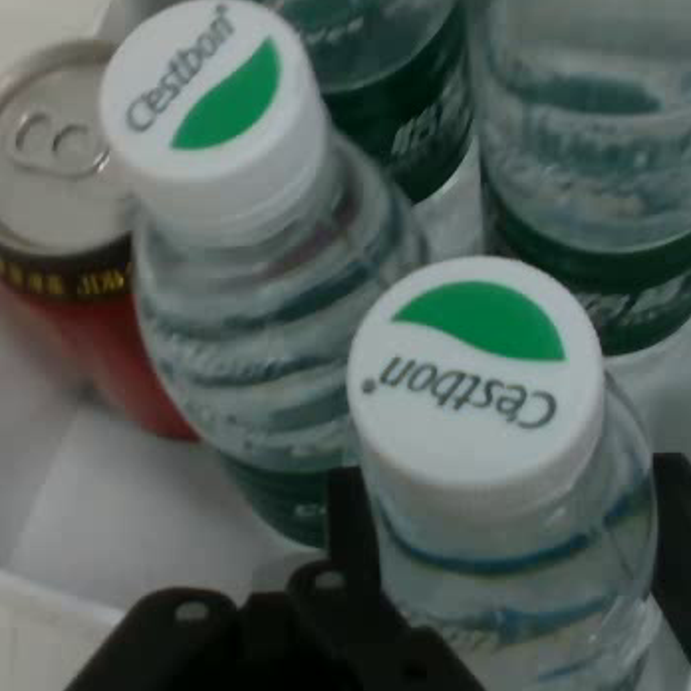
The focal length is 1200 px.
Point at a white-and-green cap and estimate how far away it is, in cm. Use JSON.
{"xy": [211, 110], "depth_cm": 17.5}
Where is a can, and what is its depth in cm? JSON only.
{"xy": [44, 199], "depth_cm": 25.7}
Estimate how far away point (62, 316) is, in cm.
26.7
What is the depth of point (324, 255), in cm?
19.9
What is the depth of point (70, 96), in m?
0.263
